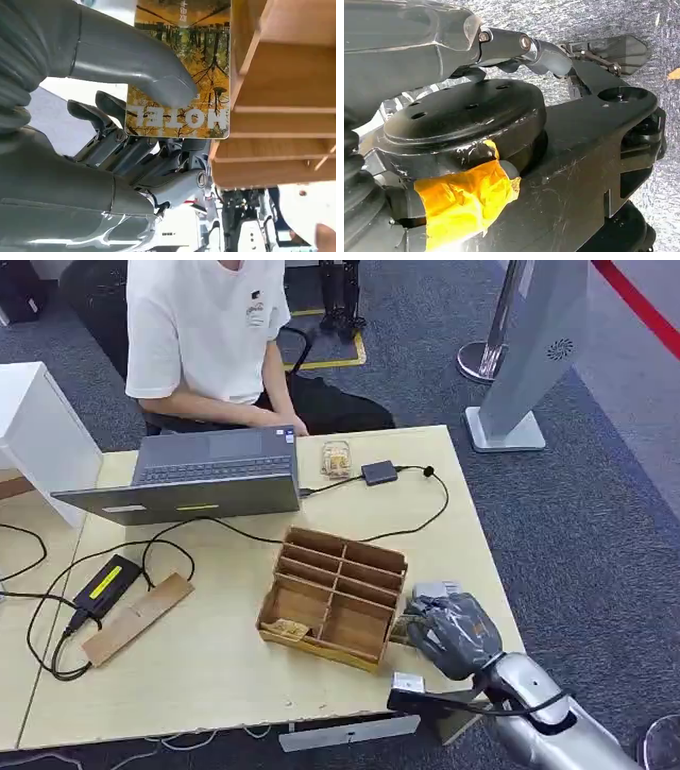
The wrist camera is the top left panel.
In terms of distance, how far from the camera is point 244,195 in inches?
80.55

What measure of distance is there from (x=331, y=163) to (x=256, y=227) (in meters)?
1.93

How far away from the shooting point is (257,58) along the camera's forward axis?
7.54 inches

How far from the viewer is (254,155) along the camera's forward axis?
8.85 inches

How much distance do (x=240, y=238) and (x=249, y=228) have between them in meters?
0.12

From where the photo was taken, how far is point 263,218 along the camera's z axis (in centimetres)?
203.7

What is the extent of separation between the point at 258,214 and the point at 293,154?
6.866 ft

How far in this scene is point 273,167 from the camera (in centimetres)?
25.0

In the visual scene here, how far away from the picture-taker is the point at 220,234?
6.214ft

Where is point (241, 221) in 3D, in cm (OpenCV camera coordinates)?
(64.2, 83.9, 192.8)

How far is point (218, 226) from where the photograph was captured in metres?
1.91

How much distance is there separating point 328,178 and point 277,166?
0.191 feet

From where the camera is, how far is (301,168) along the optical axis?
24.7 centimetres

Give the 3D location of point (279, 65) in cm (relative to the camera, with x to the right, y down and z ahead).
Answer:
(9.6, -5.2, 18.8)

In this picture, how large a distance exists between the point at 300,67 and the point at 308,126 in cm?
5.1

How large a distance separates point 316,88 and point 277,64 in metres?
0.04

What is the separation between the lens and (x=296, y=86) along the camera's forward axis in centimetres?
17.9

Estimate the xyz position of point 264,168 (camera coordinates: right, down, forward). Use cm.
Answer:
(11.0, 4.9, 24.9)
